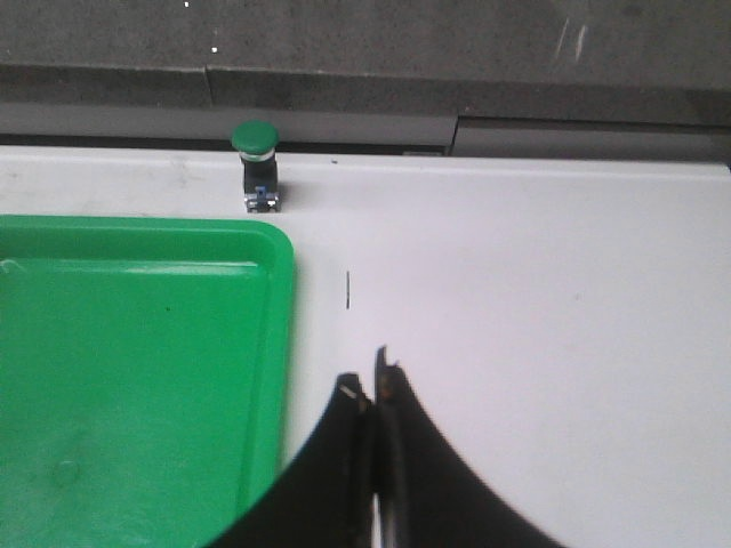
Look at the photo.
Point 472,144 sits 56 cm from the camera.
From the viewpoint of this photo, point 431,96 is 50 cm away.
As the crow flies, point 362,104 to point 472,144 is 12 cm.
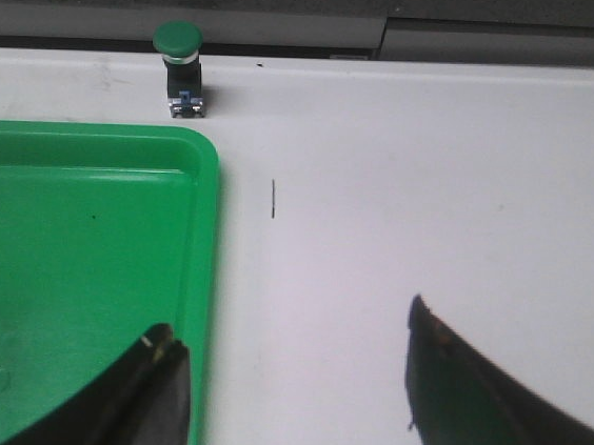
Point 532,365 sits 36 cm from the camera.
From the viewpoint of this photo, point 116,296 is 36 cm away.
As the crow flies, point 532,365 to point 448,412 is 31 cm.
